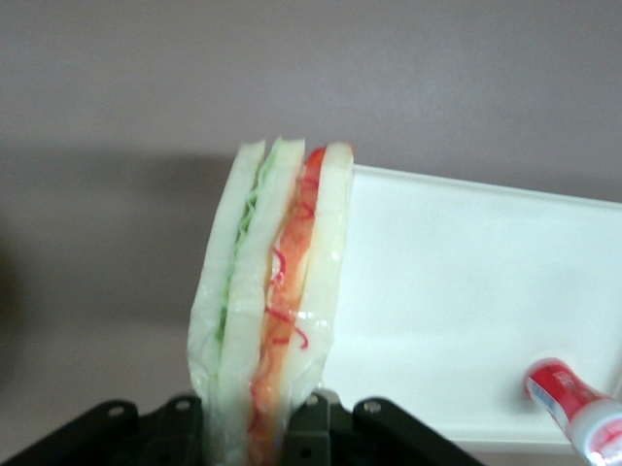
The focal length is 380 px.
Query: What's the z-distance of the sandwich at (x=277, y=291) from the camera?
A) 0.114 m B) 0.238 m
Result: A
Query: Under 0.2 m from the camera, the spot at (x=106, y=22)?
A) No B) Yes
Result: A
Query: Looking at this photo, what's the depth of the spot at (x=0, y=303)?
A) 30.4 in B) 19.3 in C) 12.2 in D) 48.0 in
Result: C
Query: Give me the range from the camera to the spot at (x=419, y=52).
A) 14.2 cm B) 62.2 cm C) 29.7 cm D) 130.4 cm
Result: C
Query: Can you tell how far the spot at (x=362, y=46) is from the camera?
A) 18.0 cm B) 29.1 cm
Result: B
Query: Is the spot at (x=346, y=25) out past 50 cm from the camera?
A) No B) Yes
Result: A
